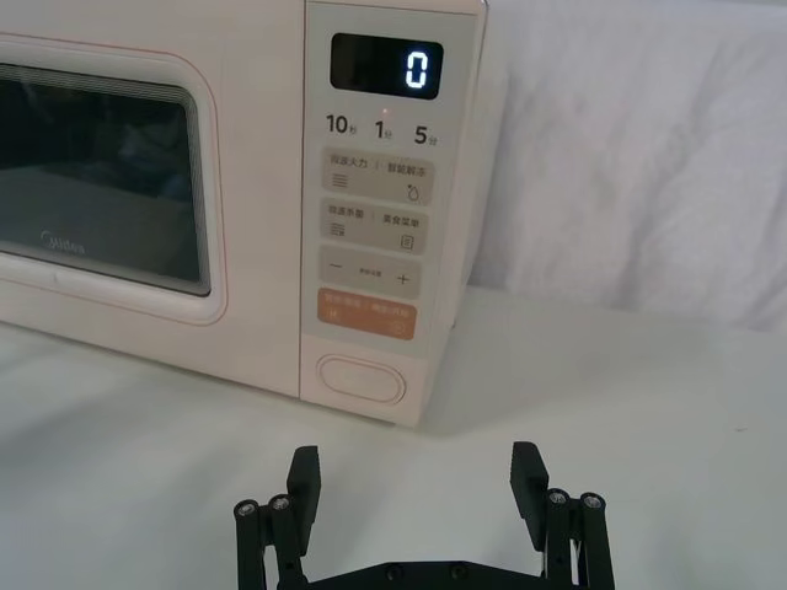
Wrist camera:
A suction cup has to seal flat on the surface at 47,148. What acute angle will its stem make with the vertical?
About 87 deg
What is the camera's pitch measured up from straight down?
About 63 deg
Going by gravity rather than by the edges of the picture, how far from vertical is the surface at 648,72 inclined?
About 2 deg
